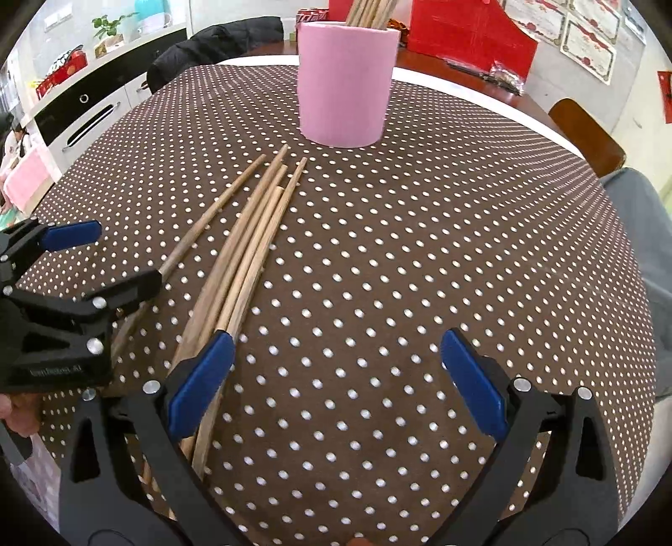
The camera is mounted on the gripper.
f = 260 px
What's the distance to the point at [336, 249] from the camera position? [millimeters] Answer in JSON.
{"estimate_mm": 152}
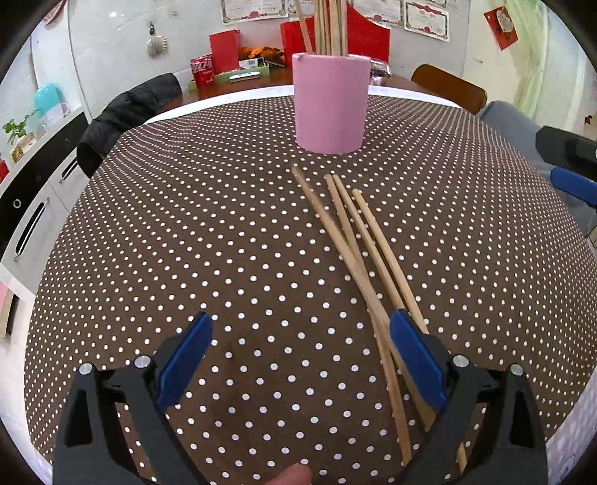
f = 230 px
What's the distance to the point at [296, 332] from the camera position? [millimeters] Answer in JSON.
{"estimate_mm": 126}
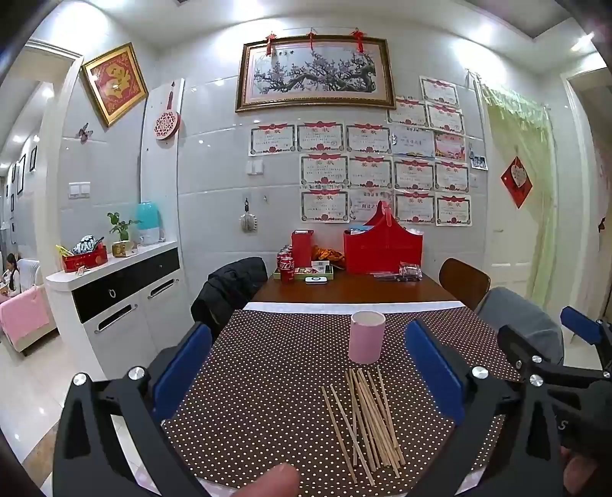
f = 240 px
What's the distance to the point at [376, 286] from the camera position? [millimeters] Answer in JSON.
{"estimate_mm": 1015}
